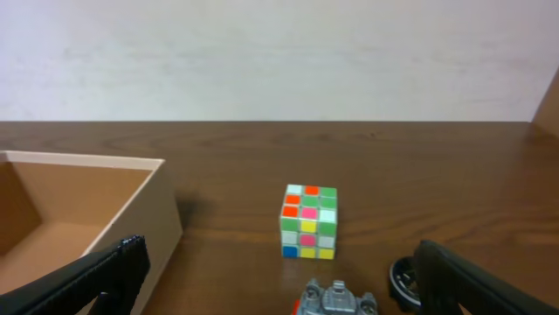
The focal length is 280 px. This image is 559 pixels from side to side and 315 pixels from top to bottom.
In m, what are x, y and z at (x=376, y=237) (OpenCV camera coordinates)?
(0.114, 0.092, 0.321)

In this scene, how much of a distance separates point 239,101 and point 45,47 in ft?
1.261

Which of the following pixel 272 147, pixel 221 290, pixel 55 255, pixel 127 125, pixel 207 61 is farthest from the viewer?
pixel 127 125

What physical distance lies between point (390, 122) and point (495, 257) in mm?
352

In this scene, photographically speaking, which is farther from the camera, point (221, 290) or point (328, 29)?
point (328, 29)

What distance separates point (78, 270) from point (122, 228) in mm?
163

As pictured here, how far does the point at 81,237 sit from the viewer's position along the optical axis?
1.056 feet

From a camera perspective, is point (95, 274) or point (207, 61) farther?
point (207, 61)

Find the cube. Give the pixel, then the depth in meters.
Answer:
(307, 221), 0.271 meters

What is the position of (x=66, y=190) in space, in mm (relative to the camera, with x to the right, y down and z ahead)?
(-227, 37, 303)

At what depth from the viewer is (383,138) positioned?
0.537 meters

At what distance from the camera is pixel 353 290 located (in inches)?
10.46

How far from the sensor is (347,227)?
33.7cm

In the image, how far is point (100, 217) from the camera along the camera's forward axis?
0.323 meters

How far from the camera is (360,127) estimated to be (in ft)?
1.909

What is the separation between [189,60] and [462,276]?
1.878 ft

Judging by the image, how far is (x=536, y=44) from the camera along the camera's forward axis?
533 mm

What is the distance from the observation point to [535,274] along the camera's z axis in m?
0.277
